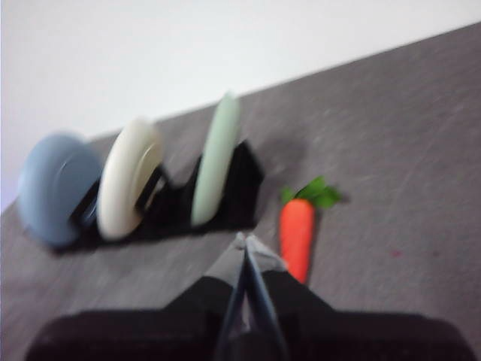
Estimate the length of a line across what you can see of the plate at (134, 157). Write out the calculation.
True size ≈ 17.9 cm
Edge pixels: (107, 239), (147, 121)
Size in pixels = √((147 - 107)² + (239 - 121)²) = 125 px
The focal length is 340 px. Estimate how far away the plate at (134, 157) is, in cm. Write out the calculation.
Distance from the camera = focal length × true size / size in pixels = 340 × 17.9 / 125 = 48.7 cm
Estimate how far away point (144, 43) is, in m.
0.793
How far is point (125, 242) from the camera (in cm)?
55.9
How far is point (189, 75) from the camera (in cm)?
83.0
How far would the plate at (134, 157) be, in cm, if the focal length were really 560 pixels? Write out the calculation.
Distance from the camera = focal length × true size / size in pixels = 560 × 17.9 / 125 = 80.2 cm
